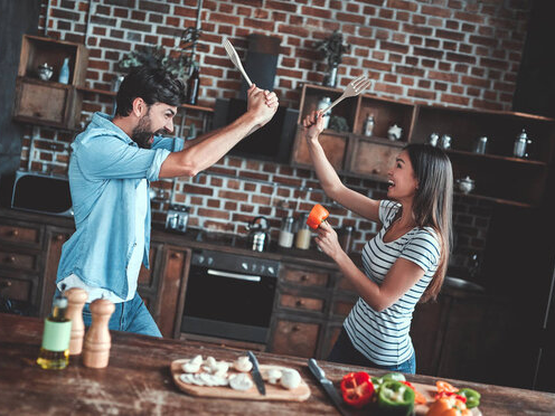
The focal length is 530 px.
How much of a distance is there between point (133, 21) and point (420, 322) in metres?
3.19

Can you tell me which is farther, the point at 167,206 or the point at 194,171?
the point at 167,206

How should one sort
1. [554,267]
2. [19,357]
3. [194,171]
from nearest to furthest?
1. [19,357]
2. [194,171]
3. [554,267]

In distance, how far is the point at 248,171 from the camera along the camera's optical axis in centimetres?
440

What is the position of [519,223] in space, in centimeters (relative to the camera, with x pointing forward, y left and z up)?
(407, -184, -11)

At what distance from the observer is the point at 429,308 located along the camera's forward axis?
12.5 ft

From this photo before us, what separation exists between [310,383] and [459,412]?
1.39ft

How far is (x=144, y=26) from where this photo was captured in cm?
422

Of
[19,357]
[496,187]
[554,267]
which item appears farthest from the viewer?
[496,187]

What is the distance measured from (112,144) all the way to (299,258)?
210 centimetres

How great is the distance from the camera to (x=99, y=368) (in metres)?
1.41

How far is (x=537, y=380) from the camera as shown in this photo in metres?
3.49

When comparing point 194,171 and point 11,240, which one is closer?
point 194,171

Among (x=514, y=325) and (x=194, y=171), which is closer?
(x=194, y=171)

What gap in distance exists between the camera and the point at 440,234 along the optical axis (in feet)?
6.83

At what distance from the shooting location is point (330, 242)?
205 cm

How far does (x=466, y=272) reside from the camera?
174 inches

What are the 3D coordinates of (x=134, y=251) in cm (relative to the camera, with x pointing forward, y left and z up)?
(206, 56, -17)

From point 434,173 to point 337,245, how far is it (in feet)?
1.62

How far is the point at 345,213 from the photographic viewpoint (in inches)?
176

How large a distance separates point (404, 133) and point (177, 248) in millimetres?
1979

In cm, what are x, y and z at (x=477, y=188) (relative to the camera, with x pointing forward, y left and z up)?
(442, -165, 16)

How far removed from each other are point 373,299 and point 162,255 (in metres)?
2.14
